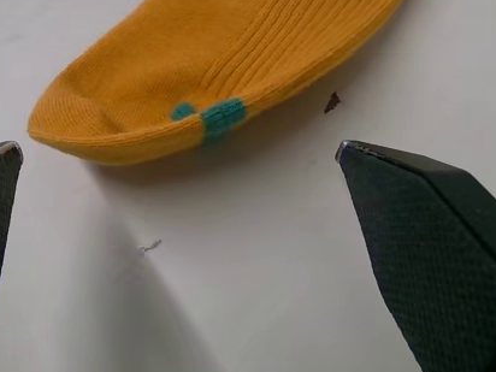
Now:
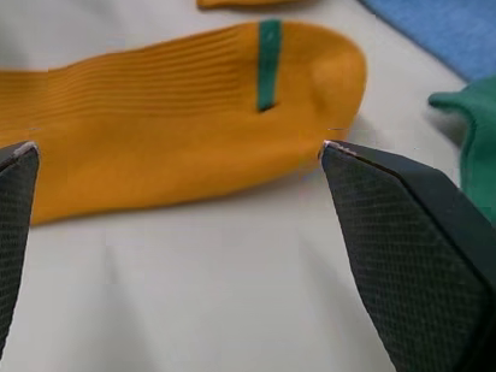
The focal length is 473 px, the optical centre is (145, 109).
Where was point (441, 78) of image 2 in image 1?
out of view
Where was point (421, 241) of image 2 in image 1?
on the gripper
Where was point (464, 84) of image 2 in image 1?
out of view
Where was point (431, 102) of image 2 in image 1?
out of view
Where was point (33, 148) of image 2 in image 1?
on the gripper
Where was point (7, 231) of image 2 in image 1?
on the gripper
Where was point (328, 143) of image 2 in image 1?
on the gripper
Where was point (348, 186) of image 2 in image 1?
on the gripper
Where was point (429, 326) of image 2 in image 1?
on the gripper
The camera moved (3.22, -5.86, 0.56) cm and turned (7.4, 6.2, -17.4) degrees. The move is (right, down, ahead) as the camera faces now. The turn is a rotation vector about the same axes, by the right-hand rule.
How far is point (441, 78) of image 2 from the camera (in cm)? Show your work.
In image 1: out of view, so can't triangulate
Depth ≈ 20.9 cm
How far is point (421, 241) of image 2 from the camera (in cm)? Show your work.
In image 1: it moves with the camera, so can't triangulate
Depth ≈ 6.8 cm
